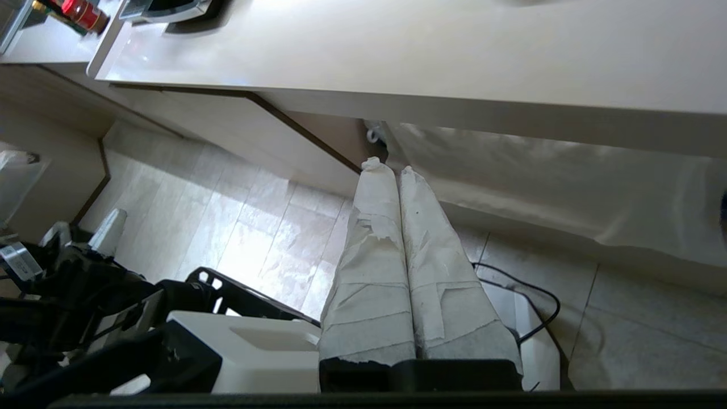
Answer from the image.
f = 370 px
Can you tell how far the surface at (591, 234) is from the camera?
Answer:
roughly 0.732m
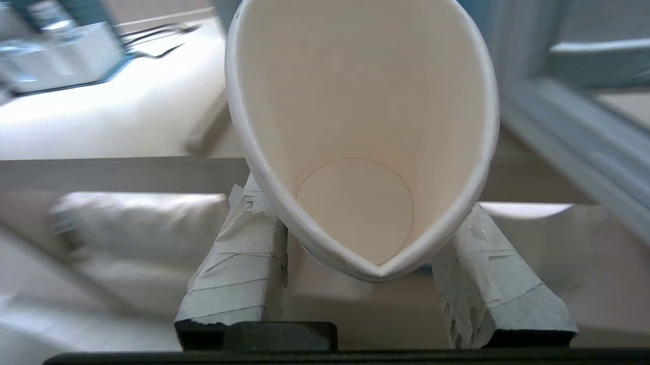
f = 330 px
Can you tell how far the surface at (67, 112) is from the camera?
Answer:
roughly 0.770m
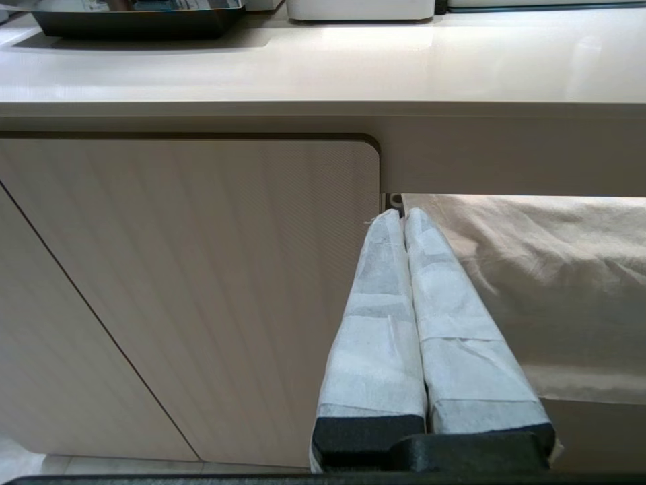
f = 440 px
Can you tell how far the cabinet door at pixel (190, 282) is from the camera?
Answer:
roughly 0.582m
